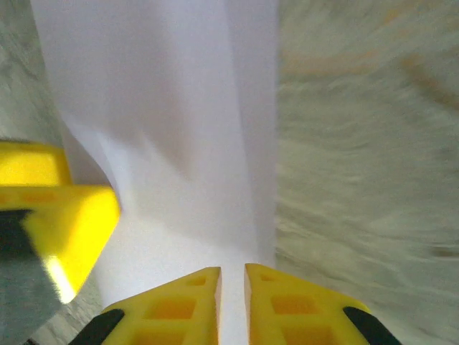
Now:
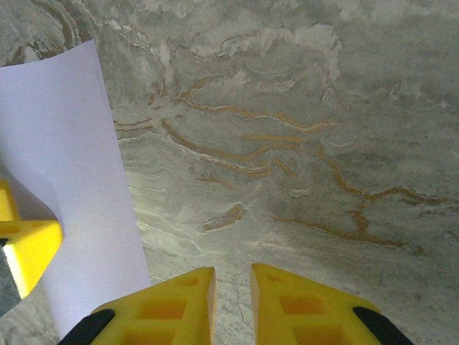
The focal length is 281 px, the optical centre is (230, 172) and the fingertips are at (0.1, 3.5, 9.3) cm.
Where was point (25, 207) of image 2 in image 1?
[78, 168]
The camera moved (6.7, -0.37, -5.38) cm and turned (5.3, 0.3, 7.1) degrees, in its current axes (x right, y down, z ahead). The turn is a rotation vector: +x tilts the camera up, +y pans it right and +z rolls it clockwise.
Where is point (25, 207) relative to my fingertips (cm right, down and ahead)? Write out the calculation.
In image 1: (78, 168)
Lens distortion: small
Corrected for the turn = (78, 168) rotated by (-5.3, -0.3, -7.1) degrees = (77, 213)
Disparity in x = 77 - 25 = 52 px
Pixels from centre = 77 - 230 = -153 px
Depth = (focal length × move right - pixels from centre × move ahead) / disparity = (281 × 6.7 - (-153) × (-5.38)) / 52 = (1882.7 - 823.14) / 52 = 1059.56 / 52 = 20.4 cm
Right of the camera ≈ -15.1 cm
Down from the camera ≈ 2.5 cm
From the fingertips = (right, down, depth) - fingertips = (-15.1, 2.5, 20.4) - (0.1, 3.5, 9.3) = (-15.2, -1.0, 11.1) cm
Would closing now pinch that exact spot? no
